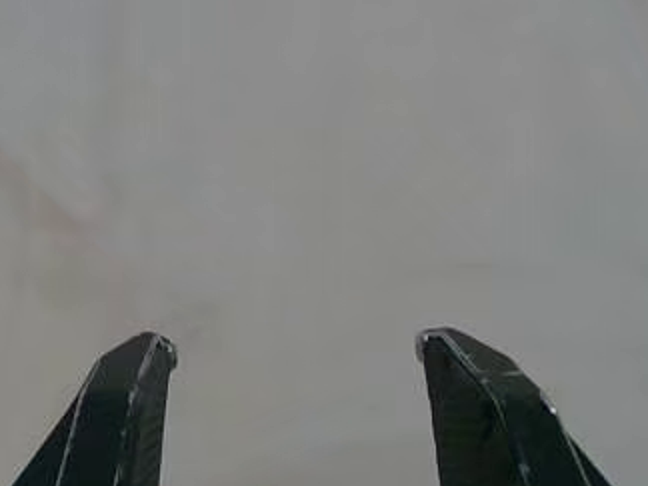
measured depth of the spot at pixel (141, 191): 12 inches
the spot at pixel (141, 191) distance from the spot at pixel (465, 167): 5 inches
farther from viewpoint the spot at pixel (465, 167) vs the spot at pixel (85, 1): the spot at pixel (85, 1)
